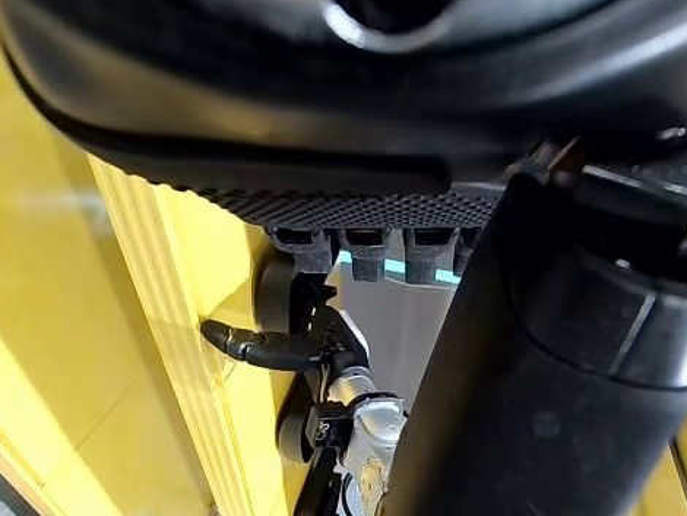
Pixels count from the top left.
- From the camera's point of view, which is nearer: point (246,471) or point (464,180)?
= point (464,180)
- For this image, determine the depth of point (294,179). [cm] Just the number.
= 6.6
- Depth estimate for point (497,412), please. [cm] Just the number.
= 5.9
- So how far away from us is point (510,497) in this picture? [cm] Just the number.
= 6.2
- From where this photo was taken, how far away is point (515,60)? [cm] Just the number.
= 4.4
